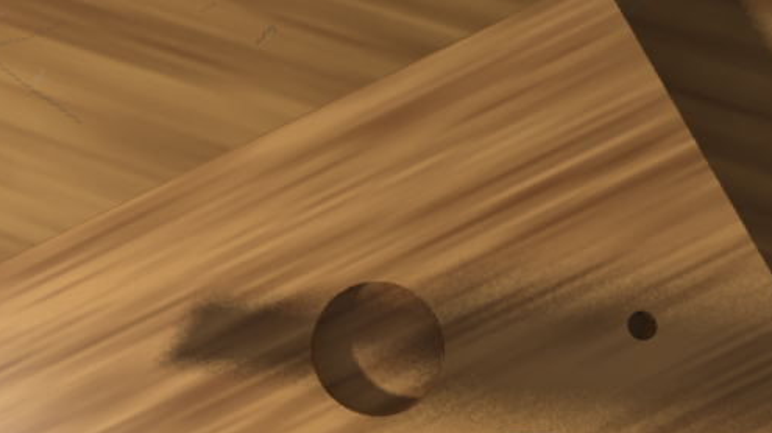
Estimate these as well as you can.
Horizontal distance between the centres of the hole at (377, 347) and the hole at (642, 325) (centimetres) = 4.9 centimeters
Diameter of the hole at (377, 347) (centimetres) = 2.5 centimeters
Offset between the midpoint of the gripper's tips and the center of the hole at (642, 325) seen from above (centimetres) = 7.4 centimeters
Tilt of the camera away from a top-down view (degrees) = 7 degrees
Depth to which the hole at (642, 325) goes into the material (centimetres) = 0.6 centimeters
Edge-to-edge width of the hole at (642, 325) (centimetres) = 0.5 centimeters
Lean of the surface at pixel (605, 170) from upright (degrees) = 90 degrees
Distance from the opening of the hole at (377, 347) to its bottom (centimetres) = 0.5 centimeters
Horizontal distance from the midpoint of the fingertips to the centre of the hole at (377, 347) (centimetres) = 2.8 centimeters
